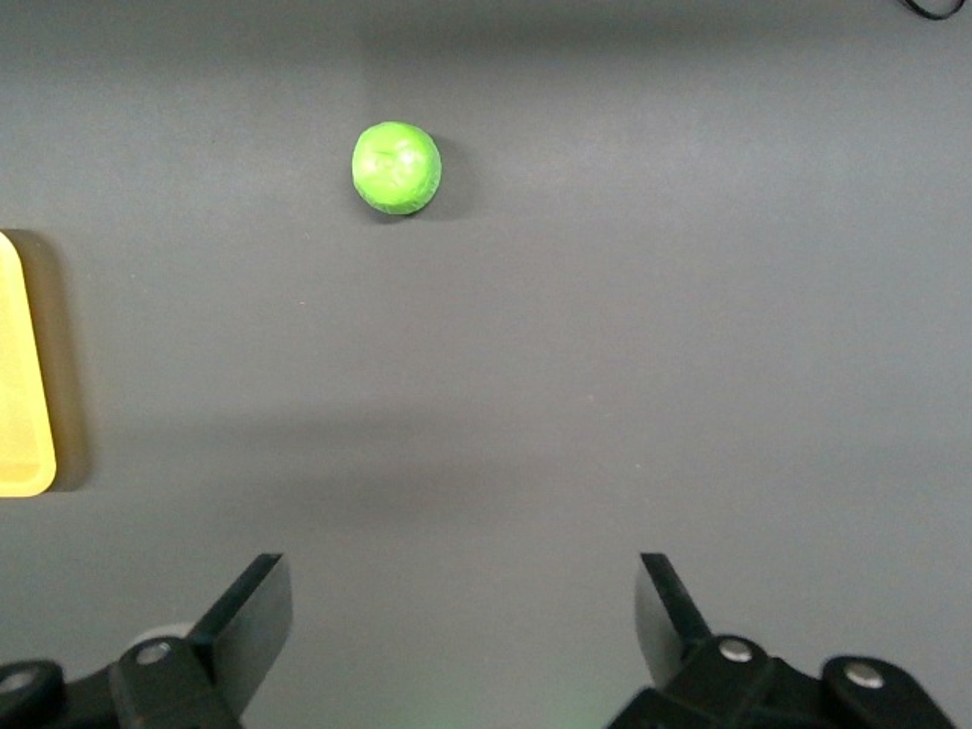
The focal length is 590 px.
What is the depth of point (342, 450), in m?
0.59
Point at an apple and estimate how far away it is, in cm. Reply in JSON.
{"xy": [397, 167], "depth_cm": 46.4}
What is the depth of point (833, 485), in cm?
58.6
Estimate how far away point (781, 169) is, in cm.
52.5
